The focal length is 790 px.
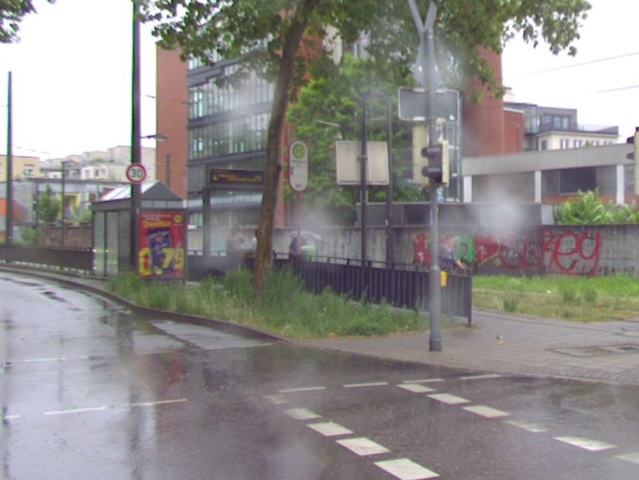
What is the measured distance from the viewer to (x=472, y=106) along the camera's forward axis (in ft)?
42.5

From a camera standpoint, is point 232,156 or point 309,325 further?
point 232,156

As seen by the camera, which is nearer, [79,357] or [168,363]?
[79,357]

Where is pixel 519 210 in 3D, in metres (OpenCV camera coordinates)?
(7.44, -1.03, 28.71)

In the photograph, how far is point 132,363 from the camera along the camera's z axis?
73.0 ft

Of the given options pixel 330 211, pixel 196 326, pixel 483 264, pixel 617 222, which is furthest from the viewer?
pixel 330 211

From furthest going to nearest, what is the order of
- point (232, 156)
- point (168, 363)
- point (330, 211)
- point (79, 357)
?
1. point (232, 156)
2. point (330, 211)
3. point (168, 363)
4. point (79, 357)

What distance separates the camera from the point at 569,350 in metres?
11.2

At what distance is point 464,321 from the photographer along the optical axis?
48.4ft

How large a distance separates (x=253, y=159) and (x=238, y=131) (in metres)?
3.21

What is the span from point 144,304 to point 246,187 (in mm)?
4922

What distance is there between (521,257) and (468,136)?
31.6 m

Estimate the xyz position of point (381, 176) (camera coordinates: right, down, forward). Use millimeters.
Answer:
(1332, -1293, 16725)

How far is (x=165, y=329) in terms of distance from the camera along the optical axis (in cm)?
1742

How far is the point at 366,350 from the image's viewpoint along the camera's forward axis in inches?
455

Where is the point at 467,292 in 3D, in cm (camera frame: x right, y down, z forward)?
(267, 91, 1407)

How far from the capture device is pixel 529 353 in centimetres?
1099

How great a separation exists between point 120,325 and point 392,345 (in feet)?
39.1

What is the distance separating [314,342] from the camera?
12.6 metres

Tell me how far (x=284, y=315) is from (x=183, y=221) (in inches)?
324

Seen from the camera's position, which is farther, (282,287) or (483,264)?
(483,264)

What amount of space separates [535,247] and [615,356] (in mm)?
15672

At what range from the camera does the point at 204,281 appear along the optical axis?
22223mm
